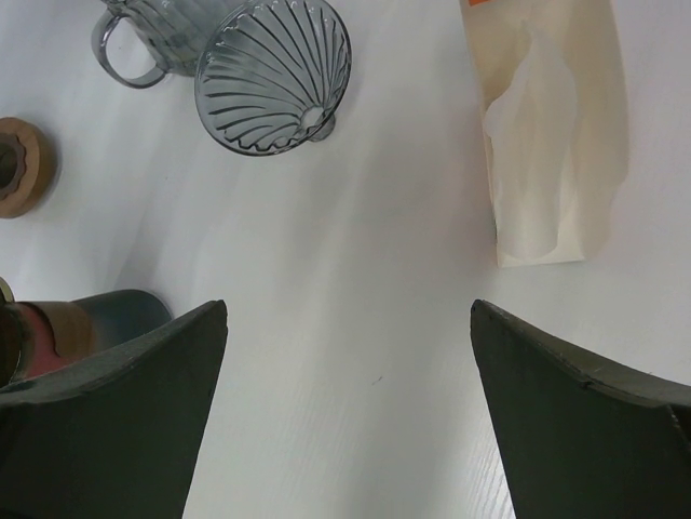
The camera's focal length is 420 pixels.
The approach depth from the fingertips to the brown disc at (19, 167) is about 24.1 centimetres.
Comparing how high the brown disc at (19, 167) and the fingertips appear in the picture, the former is higher.
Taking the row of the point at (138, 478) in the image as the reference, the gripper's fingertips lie above it.
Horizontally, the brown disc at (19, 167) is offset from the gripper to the left.
